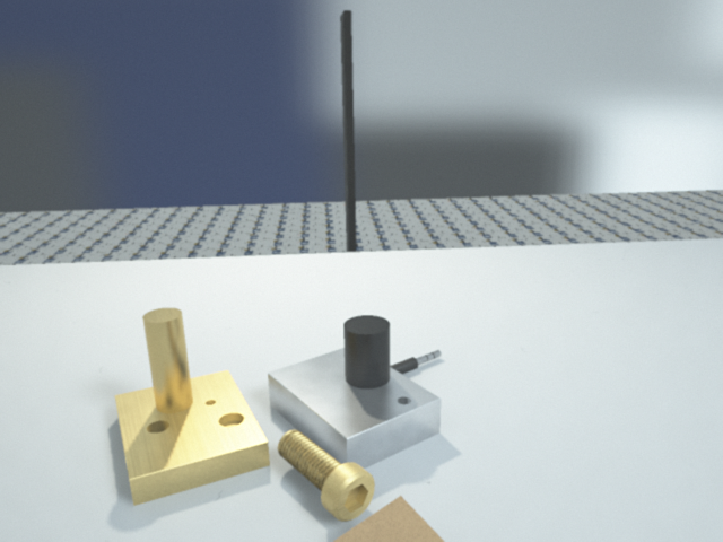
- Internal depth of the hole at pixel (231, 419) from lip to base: 7 millimetres
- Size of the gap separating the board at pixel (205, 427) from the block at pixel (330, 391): 22 millimetres
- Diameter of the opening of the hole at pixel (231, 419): 18 millimetres
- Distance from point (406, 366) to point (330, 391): 96 millimetres
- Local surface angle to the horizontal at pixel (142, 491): 90°
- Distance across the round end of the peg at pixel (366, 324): 34 millimetres
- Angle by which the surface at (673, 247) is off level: 0°
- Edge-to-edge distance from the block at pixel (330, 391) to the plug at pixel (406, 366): 14 millimetres
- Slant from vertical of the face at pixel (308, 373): 90°
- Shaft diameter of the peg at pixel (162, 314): 26 millimetres
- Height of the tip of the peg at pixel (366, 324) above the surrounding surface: 43 millimetres
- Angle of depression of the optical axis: 19°
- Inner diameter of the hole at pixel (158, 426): 15 millimetres
